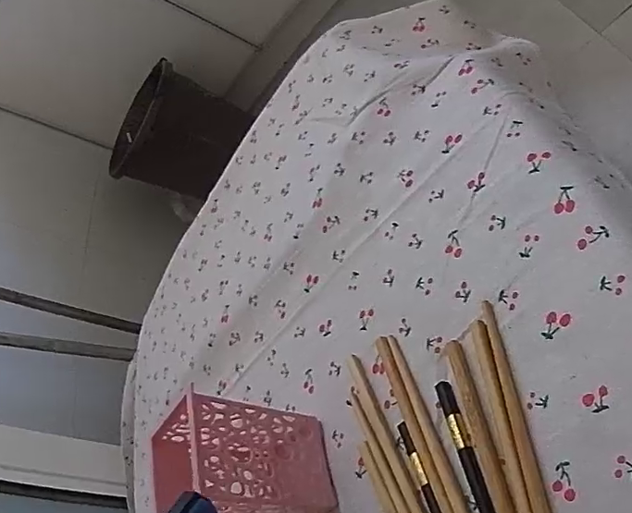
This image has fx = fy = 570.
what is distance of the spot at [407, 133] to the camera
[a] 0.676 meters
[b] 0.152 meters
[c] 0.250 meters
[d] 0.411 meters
d
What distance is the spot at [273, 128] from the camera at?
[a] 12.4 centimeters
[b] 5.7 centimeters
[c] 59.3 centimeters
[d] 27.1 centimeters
c
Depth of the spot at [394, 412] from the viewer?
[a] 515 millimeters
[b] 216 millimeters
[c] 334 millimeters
c
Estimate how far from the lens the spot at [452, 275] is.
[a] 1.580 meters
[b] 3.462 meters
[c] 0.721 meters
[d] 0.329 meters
d
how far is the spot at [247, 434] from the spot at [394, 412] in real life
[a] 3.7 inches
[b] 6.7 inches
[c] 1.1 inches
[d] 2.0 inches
a
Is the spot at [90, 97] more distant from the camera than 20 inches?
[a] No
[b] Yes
b
